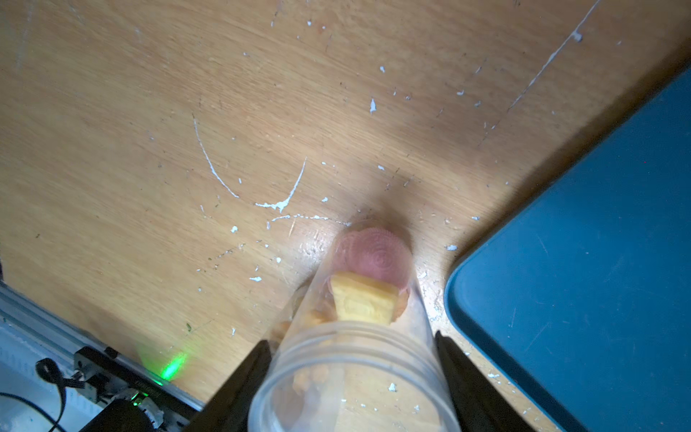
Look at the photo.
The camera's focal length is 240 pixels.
The camera sees the point at x=467, y=245 at a depth of 170 mm.
Of the point at x=415, y=21 and the point at x=86, y=359, the one nearer the lens is the point at x=415, y=21.
Of the two, the point at x=451, y=116 and the point at x=248, y=381, the one nearest the camera is the point at x=248, y=381.
From the lens, the point at x=566, y=43 is about 131 mm away.
Relative to the camera, the point at x=512, y=17 sits at a depth of 134 mm.
